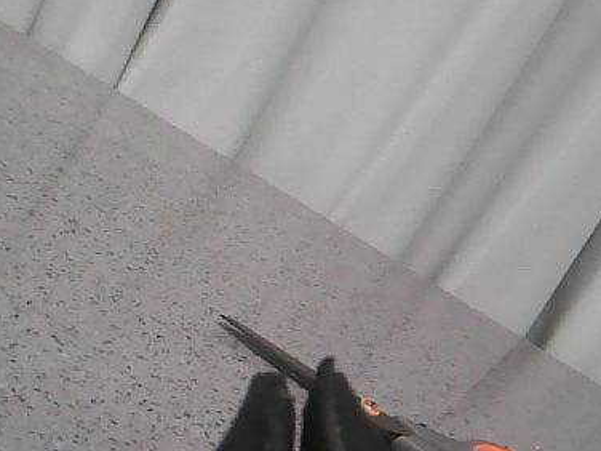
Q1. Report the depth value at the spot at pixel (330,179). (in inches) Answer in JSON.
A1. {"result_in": 24.5}

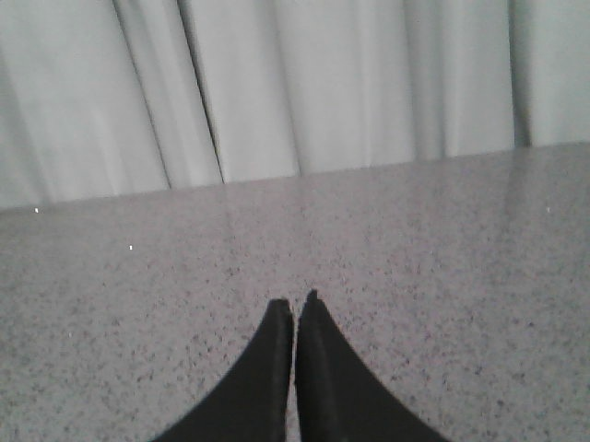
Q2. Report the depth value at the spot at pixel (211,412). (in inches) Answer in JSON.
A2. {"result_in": 2.6}

